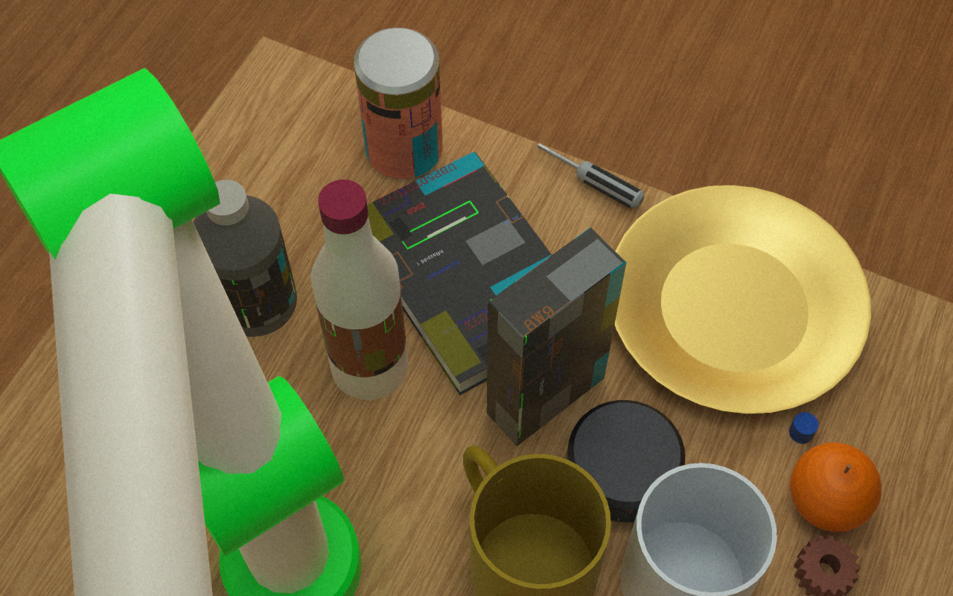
The distance from the surface at (272,233) to the can at (625,451) is 0.300 metres.
The distance from the cap at (803,428) to the mug at (534,526) is 0.213 metres.
Going straight from the surface at (566,241) to the surface at (714,582) covers 0.302 metres.
The photo places the can at (625,451) at a depth of 0.936 metres.
